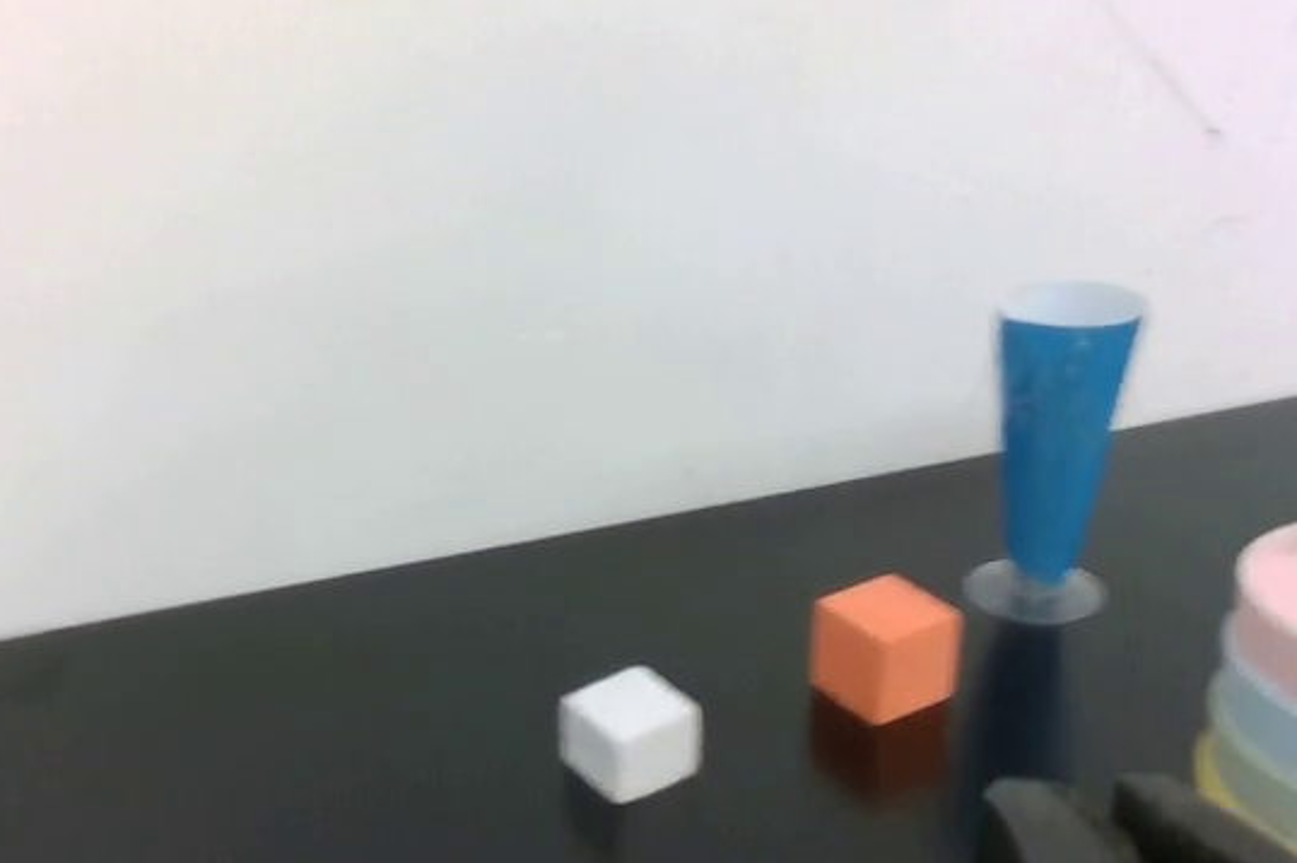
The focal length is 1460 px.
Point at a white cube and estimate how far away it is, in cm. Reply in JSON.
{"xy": [630, 734], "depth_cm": 49.6}
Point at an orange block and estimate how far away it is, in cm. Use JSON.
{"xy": [881, 637], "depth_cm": 52.4}
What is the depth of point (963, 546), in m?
0.675
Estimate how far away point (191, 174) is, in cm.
57.7
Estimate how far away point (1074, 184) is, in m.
0.724
